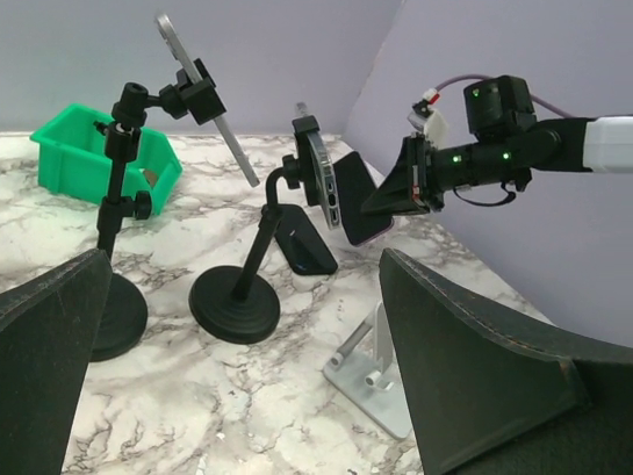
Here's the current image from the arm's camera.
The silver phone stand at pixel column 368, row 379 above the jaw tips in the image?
No.
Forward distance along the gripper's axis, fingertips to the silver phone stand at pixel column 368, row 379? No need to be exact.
8cm.
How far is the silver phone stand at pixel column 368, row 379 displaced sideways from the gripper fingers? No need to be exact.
12cm to the right.
